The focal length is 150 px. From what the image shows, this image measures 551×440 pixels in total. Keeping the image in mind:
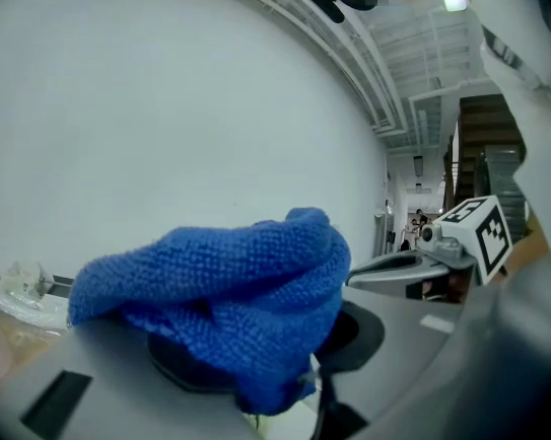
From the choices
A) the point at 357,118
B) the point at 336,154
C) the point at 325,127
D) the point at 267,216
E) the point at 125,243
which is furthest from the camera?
the point at 357,118

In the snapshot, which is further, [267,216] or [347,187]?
[347,187]

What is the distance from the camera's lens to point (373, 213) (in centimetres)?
201.3

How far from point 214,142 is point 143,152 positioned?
28.1 cm

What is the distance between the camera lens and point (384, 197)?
2.428 metres

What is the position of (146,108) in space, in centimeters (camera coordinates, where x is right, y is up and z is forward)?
(-46.4, 40.0, 35.7)

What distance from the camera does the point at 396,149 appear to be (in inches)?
102.01

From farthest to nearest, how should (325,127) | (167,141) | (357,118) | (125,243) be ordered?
(357,118), (325,127), (167,141), (125,243)

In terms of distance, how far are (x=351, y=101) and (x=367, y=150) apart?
0.659 meters

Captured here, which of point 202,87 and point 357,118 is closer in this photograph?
point 202,87

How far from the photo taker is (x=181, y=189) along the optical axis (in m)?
0.494

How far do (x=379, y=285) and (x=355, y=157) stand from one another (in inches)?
67.12

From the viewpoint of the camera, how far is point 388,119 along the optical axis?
1692 mm

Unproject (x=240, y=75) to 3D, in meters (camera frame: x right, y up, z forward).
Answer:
(-0.162, 0.742, 0.575)

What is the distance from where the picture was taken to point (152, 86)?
1.132ft

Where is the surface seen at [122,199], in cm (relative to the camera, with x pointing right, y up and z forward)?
(-50.6, 5.8, 36.3)

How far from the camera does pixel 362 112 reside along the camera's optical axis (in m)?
1.711

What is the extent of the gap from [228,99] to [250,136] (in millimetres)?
204

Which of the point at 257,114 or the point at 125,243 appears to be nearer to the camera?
the point at 125,243

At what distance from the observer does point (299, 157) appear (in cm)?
89.0

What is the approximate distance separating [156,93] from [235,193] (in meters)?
0.530

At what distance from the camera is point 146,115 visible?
363 millimetres

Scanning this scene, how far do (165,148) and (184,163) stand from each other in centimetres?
8.9
